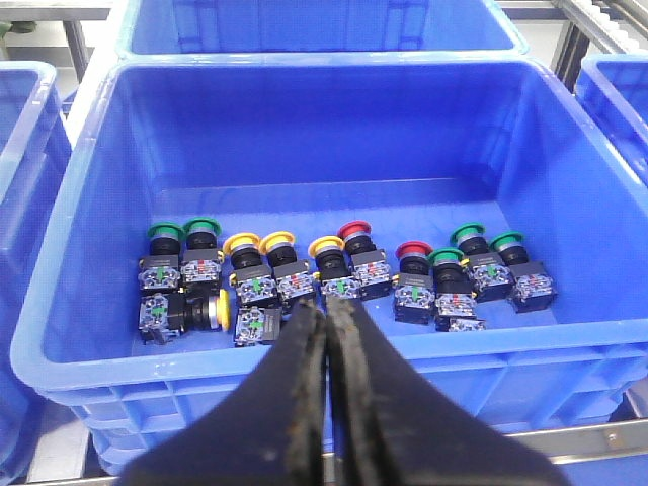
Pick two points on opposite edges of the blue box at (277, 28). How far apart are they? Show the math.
Real span ≈ 42.5 cm
Edges: (123, 28), (515, 28)
Span in pixels = 515 - 123 = 392 px
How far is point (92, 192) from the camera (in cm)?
36.7
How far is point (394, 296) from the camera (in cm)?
47.9
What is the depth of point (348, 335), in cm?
9.3
